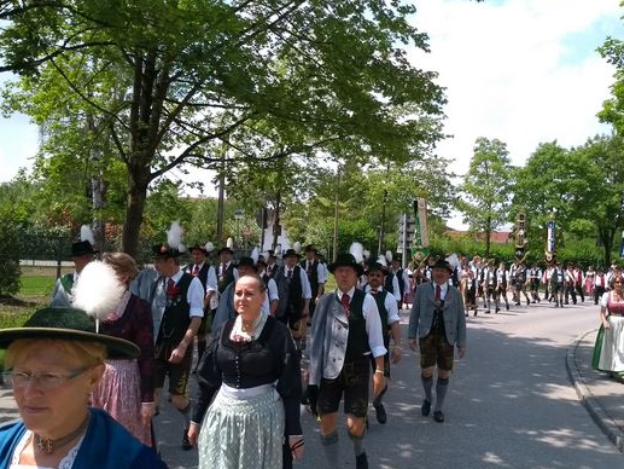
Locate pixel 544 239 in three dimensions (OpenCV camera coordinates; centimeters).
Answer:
(2082, 49, 5183)

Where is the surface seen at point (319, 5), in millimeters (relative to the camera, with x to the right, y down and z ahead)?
(128, -4037, 10309)

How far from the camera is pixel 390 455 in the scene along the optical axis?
6.13 m

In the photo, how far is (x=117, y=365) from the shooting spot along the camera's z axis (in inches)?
167

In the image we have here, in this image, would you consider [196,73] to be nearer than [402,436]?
No

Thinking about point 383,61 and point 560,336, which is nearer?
point 383,61

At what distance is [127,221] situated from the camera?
10693 millimetres

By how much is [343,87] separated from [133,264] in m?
6.42

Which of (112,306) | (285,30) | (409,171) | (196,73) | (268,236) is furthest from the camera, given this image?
(409,171)

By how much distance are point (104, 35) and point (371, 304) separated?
6.42 meters

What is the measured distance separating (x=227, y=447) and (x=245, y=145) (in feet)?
34.2

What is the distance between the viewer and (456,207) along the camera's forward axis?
3944 cm

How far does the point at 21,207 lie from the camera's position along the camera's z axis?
12.9 m

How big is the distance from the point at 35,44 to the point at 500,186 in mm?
43362

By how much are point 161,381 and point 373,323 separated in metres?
2.68

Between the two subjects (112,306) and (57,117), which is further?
(57,117)

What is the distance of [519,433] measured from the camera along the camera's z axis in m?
7.13

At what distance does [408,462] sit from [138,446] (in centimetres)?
475

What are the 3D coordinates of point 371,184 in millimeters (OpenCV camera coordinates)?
(3202, -2708, 31473)

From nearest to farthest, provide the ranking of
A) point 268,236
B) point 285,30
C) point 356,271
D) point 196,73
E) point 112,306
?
point 112,306 < point 356,271 < point 196,73 < point 285,30 < point 268,236

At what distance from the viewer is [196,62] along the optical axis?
7.98 metres

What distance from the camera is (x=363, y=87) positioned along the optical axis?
10.6 metres

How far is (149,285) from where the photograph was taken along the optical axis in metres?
6.77
